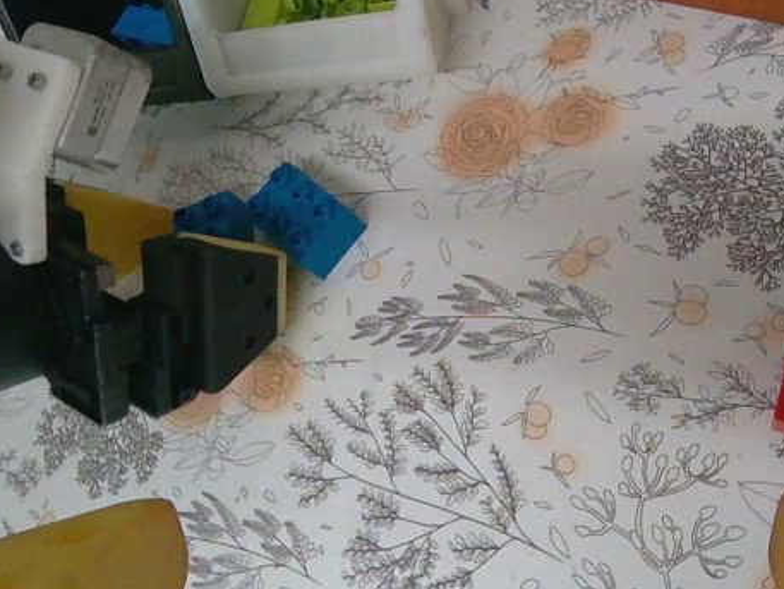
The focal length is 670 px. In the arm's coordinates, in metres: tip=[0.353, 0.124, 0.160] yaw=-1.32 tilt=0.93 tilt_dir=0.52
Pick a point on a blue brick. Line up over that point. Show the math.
Blue brick: at (295, 213)
Where the gripper would land: (627, 565)
Error right in the picture ≈ -0.123 m
Error up in the picture ≈ 0.143 m
Picture right, in the arm's axes = (cos(yaw), sin(yaw)) = (cos(-1.32), sin(-1.32)) = (0.248, -0.969)
Picture up, in the arm's axes = (-sin(yaw), cos(yaw)) = (0.969, 0.248)
Move = error right × picture right + error up × picture up = -0.123 × (0.248, -0.969) + 0.143 × (0.969, 0.248) = (0.108, 0.155) m
New position = tip + move = (0.353, 0.124) + (0.108, 0.155) = (0.461, 0.279) m
Length of the move = √(0.108² + 0.155²) = 0.189 m
Lined up before moving (within 0.02 m)? 0.189 ≥ 0.02, so no
